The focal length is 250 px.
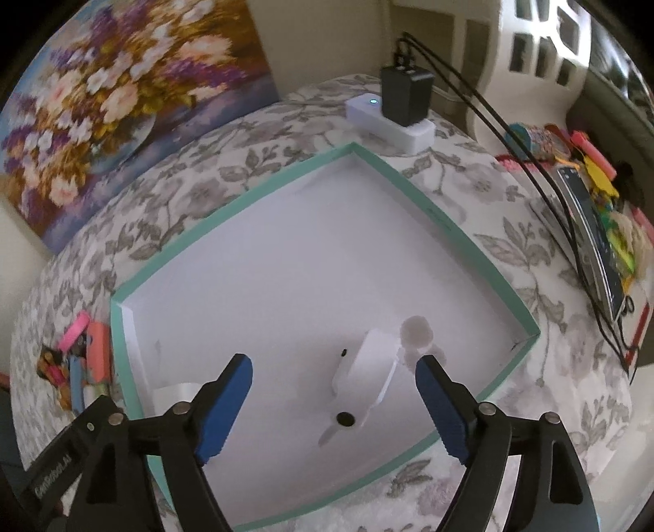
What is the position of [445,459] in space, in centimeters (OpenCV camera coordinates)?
(7.7, 11.6, 12.9)

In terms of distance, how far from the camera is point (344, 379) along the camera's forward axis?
0.383 feet

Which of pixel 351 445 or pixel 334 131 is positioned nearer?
pixel 351 445

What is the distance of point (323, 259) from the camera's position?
0.196m

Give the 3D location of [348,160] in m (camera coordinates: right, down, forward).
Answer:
(0.017, -0.125, 0.224)

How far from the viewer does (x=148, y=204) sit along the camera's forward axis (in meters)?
0.270

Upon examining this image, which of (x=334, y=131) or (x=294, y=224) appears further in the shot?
(x=334, y=131)

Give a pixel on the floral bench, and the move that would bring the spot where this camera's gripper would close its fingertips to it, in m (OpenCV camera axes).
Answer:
[510, 245], offset (0.163, -0.076, 0.056)

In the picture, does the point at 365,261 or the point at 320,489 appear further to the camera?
the point at 365,261

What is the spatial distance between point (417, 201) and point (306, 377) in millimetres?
158

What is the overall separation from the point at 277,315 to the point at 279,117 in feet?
0.985

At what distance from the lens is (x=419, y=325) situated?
16.7 centimetres

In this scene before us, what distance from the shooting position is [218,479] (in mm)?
136

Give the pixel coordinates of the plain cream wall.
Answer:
[319, 37]

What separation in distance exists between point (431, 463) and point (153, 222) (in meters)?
0.376

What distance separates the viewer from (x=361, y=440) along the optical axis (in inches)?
5.59

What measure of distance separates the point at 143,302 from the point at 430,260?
10.65 inches

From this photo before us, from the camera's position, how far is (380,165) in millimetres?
201

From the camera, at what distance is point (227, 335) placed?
7.12 inches
